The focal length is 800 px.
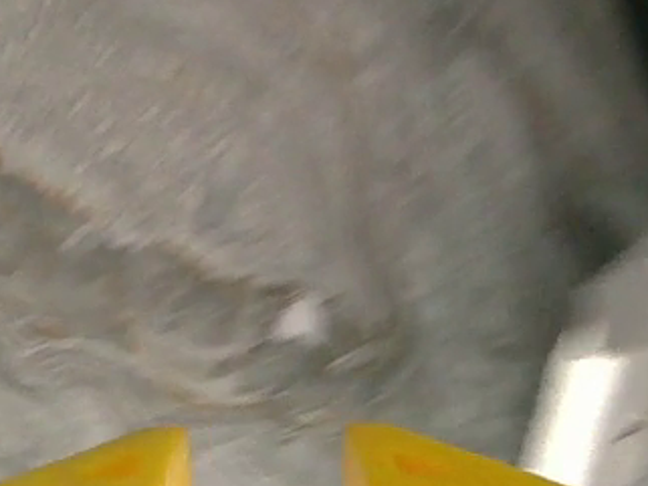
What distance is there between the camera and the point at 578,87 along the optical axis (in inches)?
14.67

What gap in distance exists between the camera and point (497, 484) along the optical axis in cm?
7.7

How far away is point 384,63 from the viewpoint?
0.294m

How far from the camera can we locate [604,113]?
0.389 m

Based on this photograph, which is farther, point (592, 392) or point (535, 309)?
point (535, 309)

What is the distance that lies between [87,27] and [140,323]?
0.301 feet

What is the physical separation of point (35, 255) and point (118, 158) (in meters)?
0.037

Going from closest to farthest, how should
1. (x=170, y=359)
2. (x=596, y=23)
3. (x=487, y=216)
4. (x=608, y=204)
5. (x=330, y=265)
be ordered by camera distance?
(x=170, y=359)
(x=330, y=265)
(x=487, y=216)
(x=596, y=23)
(x=608, y=204)

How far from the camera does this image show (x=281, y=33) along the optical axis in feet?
0.862

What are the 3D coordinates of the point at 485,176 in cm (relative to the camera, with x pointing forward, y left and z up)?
(34.0, -6.7, 2.9)

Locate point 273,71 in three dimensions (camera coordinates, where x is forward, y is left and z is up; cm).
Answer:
(26.3, 1.7, 5.8)

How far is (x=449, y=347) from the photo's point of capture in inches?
13.41

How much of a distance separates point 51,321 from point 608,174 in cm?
28.1

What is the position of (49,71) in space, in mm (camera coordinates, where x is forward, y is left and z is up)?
(214, 77, 48)

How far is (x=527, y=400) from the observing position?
380 mm

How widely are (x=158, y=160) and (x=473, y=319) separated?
166 mm

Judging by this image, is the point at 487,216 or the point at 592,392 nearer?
the point at 592,392

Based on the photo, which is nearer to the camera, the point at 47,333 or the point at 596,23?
the point at 47,333

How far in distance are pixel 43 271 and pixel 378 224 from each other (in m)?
0.131

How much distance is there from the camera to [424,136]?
0.313 metres

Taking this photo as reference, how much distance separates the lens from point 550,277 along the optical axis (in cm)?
37.8

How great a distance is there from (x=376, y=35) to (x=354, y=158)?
46mm

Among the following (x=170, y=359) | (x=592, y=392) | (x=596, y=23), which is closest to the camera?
(x=592, y=392)
